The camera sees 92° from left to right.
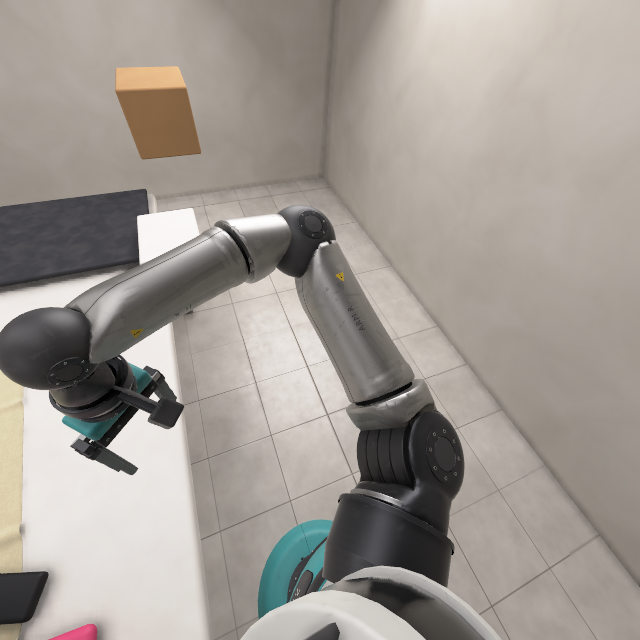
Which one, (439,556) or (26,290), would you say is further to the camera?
(26,290)

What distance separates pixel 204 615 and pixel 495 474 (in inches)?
54.45

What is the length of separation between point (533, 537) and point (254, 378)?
57.14 inches

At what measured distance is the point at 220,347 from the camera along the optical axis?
178.5cm

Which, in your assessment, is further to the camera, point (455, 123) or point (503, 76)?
point (455, 123)

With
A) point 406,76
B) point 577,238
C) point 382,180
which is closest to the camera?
point 577,238

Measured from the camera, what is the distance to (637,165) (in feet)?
2.997

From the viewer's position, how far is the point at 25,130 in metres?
2.043

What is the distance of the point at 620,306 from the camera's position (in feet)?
3.418

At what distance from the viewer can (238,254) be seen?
1.046 feet

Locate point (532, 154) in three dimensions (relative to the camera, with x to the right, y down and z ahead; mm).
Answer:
(820, -639, 1181)

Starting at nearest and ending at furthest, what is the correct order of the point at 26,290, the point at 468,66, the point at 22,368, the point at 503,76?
the point at 22,368 → the point at 26,290 → the point at 503,76 → the point at 468,66

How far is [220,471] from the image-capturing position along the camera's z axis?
138.1cm

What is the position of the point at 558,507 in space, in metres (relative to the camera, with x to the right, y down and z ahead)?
(1.072, 0.843, 1.376)

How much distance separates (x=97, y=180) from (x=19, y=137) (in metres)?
0.461

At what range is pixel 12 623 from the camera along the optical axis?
51.5 centimetres

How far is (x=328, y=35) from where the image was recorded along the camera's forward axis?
226.3 centimetres

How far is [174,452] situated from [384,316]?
154.1cm

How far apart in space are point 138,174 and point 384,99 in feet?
6.460

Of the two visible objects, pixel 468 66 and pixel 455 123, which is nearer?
pixel 468 66

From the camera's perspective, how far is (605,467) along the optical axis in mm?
1224

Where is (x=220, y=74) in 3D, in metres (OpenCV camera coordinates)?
(-0.716, -1.766, 2.201)

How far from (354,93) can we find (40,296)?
228.5 cm
